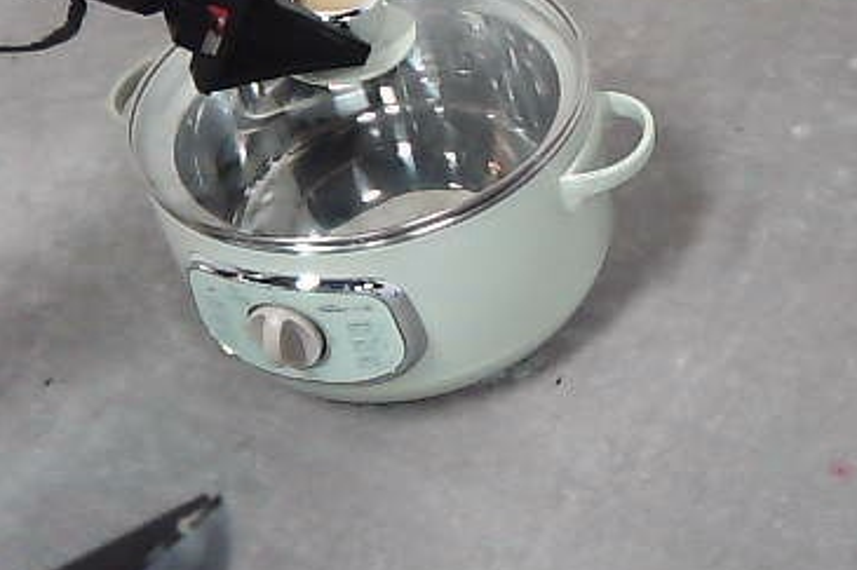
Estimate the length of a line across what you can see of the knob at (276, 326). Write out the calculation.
True span ≈ 3.9 cm
Edge pixels: (256, 306), (314, 364)
Apparent span = √((314 - 256)² + (364 - 306)²) = 82 px
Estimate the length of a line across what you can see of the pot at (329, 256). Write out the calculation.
True span ≈ 22.0 cm
Edge pixels: (187, 278), (591, 89)
Apparent span = √((591 - 187)² + (278 - 89)²) = 446 px
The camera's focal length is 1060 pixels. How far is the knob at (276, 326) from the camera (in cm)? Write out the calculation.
Distance from the camera = focal length · true span / apparent span = 1060 · 3.9 / 82 = 50.4 cm
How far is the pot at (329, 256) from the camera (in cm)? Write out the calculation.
Distance from the camera = focal length · true span / apparent span = 1060 · 22.0 / 446 = 52.3 cm
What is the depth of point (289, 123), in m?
0.604
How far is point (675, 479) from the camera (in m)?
0.534
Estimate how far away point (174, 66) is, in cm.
56.9
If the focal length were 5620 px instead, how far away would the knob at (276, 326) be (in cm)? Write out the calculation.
Distance from the camera = focal length · true span / apparent span = 5620 · 3.9 / 82 = 267.3 cm
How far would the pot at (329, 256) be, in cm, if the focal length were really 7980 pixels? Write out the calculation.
Distance from the camera = focal length · true span / apparent span = 7980 · 22.0 / 446 = 393.6 cm
